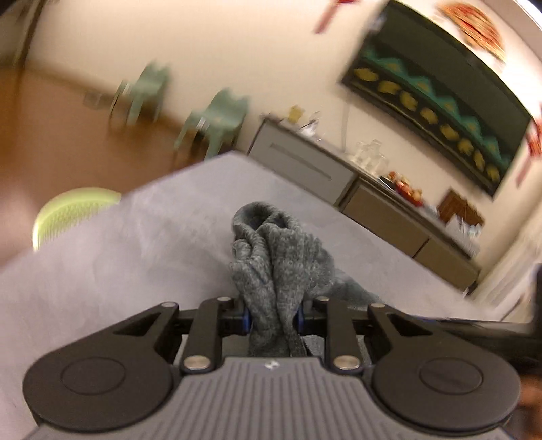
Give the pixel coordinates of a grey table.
column 136, row 244
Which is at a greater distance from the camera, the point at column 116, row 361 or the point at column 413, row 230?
the point at column 413, row 230
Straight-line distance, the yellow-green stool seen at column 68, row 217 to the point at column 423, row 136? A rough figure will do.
196 cm
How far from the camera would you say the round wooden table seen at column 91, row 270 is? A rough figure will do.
I can't answer that: there isn't a round wooden table in the photo.
